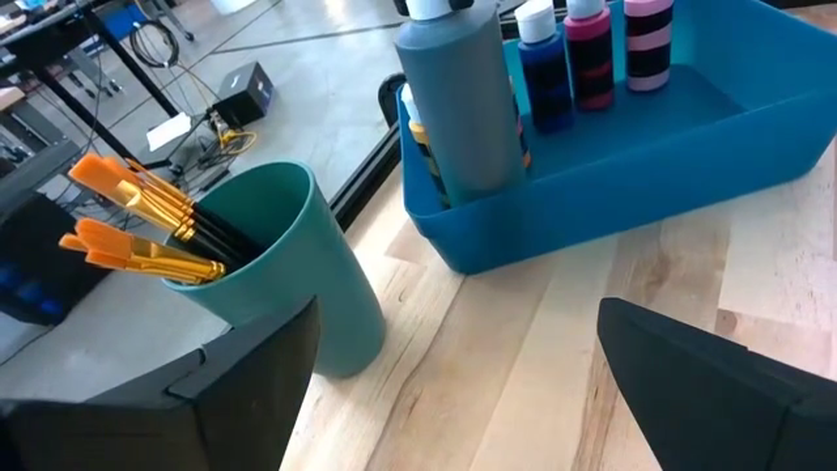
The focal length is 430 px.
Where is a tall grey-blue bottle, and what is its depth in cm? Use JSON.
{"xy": [458, 97], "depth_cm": 20.1}
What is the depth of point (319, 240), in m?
0.201
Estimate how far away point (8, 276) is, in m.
1.846
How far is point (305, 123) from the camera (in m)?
2.579
